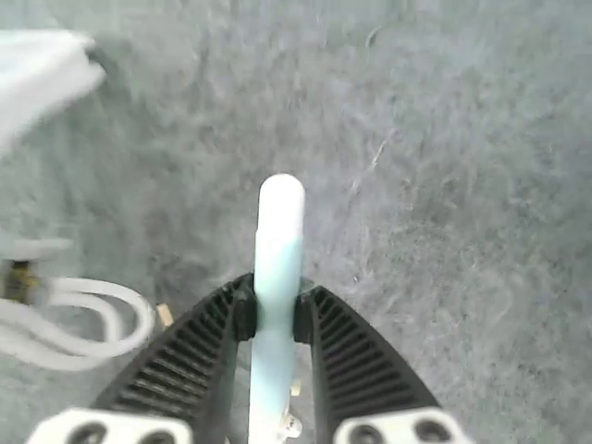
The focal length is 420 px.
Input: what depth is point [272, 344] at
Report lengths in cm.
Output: 13 centimeters
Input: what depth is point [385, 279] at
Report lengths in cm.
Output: 23 centimeters
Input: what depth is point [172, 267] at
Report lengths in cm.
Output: 24 centimeters
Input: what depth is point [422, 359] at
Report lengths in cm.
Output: 23 centimeters
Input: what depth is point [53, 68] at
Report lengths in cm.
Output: 24 centimeters
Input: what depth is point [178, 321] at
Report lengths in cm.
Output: 11 centimeters
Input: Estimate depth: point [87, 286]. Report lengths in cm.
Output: 24 centimeters
